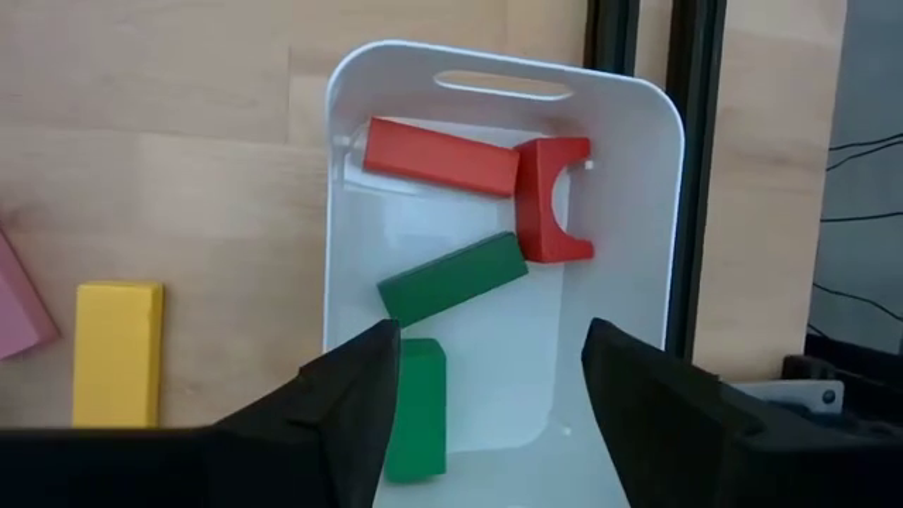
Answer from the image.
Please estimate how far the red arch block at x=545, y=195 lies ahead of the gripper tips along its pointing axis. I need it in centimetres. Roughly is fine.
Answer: 12 centimetres ahead.
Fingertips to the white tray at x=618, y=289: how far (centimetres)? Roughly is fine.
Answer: Looks like 13 centimetres.
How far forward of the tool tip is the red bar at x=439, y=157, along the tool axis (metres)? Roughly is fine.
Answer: 0.13 metres forward.
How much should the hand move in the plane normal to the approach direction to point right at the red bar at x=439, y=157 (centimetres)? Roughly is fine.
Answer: The gripper should go 2 centimetres left and 2 centimetres up.
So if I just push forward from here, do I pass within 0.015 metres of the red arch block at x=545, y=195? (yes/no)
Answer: No
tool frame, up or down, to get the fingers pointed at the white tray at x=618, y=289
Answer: You'd move down.
